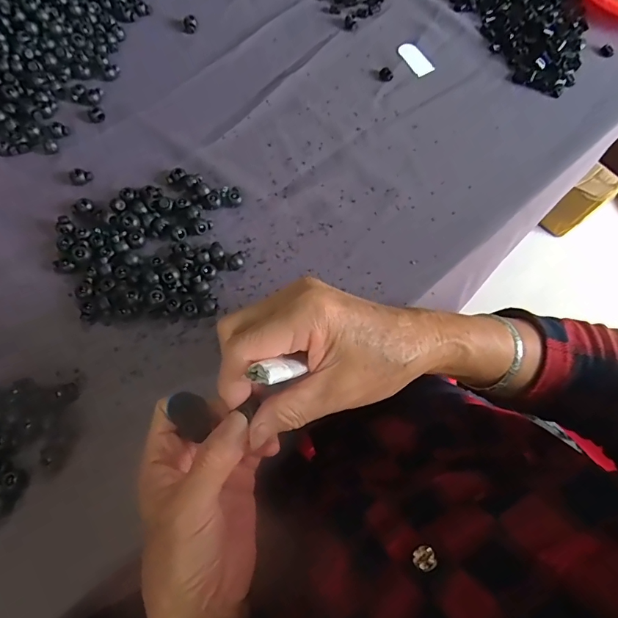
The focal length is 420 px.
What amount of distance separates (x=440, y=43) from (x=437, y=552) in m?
0.54

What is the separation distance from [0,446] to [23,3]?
1.490 feet

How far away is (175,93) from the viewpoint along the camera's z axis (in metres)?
0.47

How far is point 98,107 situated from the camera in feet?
1.47

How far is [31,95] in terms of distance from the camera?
0.44 metres

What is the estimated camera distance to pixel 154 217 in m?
0.40

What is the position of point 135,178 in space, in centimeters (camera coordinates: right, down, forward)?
(-17.3, -13.0, 41.9)

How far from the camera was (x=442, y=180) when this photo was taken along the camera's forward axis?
1.423 feet

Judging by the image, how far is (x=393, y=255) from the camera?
1.324 ft

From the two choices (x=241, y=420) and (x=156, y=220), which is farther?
(x=156, y=220)

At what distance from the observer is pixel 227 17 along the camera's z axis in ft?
1.68

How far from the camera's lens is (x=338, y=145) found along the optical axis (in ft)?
1.48

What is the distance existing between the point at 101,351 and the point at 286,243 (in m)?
0.19

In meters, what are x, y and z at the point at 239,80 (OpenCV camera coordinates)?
(-0.080, -0.262, 0.483)

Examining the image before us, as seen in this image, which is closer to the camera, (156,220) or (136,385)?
(136,385)

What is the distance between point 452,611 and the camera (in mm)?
205

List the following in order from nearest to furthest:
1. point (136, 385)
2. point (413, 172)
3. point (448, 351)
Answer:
point (448, 351) → point (136, 385) → point (413, 172)

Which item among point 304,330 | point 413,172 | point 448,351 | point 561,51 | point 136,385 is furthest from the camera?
point 561,51

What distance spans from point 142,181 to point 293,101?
18.8 cm

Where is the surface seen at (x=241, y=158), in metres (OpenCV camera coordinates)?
(-0.070, -0.155, 0.435)

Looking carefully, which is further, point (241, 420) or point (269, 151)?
point (269, 151)

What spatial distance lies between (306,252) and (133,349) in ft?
0.58

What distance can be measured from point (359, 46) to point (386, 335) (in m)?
0.42
